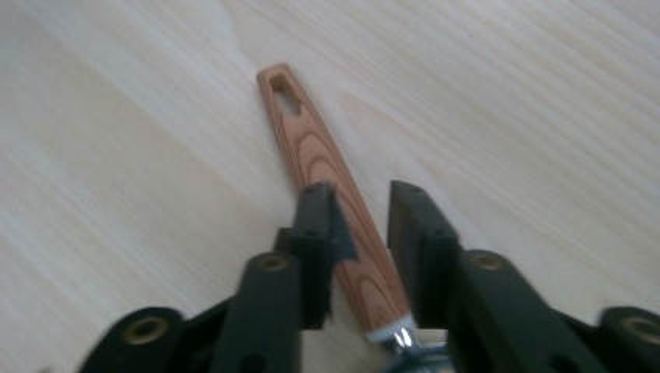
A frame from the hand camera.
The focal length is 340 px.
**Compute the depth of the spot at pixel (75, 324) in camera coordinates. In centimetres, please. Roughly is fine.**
15 centimeters

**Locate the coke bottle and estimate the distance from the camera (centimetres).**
not visible

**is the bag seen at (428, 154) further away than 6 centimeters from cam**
bag not found

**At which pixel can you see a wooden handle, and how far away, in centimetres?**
(312, 143), 15 centimeters

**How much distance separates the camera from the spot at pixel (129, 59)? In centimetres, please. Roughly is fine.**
16 centimeters

